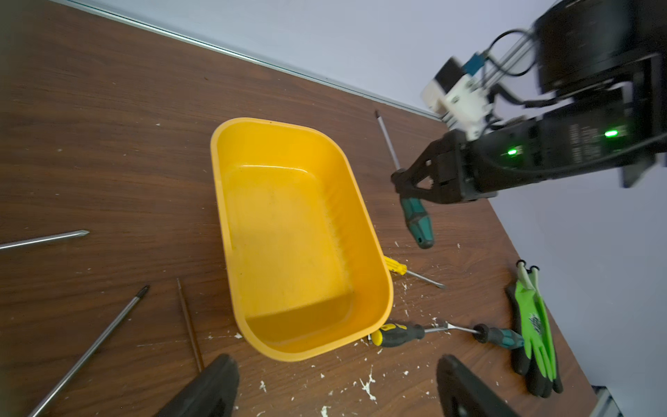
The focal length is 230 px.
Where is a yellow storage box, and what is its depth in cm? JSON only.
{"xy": [311, 287], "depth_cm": 28.3}
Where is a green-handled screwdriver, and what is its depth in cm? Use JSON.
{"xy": [418, 220], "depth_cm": 31.1}
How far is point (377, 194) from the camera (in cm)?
42.5
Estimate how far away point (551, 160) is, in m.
0.190
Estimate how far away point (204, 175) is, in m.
0.287
